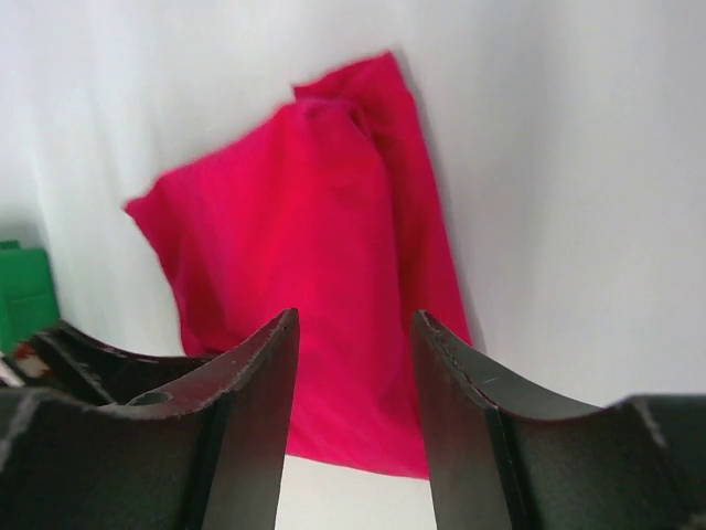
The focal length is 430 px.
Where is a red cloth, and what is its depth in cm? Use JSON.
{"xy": [312, 215], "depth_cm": 21.6}
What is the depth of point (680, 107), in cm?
16.0
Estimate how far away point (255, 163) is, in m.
0.232
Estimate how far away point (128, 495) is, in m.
0.047
